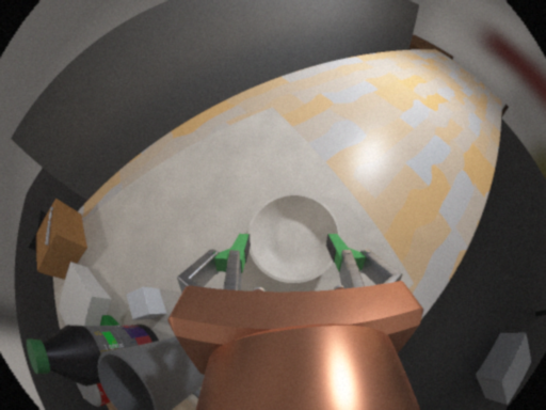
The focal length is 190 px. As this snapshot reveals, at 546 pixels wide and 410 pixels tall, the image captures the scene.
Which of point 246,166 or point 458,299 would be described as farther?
point 458,299

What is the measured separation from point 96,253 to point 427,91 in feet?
2.785

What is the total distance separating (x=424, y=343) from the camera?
59.9 centimetres

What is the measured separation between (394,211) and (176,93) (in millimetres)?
565

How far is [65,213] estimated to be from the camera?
0.222 meters

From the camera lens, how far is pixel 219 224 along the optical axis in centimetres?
23.6

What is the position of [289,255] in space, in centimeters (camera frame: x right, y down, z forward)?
(1.8, 5.6, 20.7)

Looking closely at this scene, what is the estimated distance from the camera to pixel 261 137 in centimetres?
29.4

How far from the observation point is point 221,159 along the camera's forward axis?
0.283 metres

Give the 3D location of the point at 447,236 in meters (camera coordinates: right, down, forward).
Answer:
(0.249, 0.045, 0.192)

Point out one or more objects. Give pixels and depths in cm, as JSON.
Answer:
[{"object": "cube", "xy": [145, 303], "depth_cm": 16.6}, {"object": "bowl", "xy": [292, 237], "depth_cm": 21.6}, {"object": "mug", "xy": [155, 371], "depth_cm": 8.8}, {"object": "box", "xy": [84, 297], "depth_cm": 16.1}]

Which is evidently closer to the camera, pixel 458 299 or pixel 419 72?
pixel 419 72

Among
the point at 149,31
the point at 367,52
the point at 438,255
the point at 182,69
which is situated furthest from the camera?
the point at 367,52

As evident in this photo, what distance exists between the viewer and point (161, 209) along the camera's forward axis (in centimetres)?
25.6

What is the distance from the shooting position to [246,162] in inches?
10.79

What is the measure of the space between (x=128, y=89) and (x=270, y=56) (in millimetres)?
427

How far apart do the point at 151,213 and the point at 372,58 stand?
28.10 inches

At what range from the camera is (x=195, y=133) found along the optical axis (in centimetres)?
32.0
